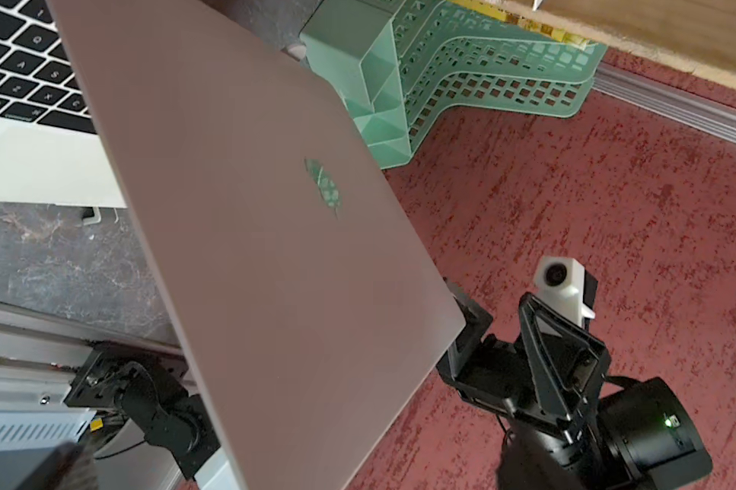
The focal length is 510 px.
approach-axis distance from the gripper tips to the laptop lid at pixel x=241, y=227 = 0.096m
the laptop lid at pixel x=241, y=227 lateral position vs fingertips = left: 0.020m
